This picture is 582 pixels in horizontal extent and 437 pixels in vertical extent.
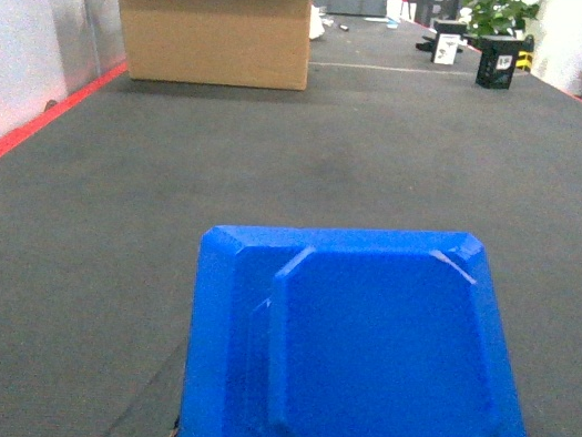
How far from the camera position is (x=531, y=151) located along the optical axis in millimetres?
880

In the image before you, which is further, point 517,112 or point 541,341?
point 517,112

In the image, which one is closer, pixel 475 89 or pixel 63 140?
pixel 63 140

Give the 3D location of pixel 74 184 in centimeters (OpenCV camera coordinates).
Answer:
(-31.1, -4.9, 64.2)

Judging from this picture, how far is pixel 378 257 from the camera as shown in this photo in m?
0.066

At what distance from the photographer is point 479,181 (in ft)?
2.420

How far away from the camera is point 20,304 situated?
1.382ft

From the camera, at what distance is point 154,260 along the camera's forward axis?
493mm

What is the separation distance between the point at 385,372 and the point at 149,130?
0.862 meters

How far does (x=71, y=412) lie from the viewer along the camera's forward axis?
32.8 cm

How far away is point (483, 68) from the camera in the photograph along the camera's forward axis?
1.326m

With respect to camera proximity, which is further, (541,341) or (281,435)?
(541,341)

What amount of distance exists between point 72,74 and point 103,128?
11.70 inches

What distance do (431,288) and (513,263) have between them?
1.721ft

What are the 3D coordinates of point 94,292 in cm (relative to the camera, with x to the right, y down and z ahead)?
(-19.5, 7.4, 44.3)

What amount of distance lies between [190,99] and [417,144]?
0.527 m

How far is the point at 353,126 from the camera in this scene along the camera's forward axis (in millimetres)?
935

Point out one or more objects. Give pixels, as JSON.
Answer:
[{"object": "cardboard box", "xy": [216, 18]}]
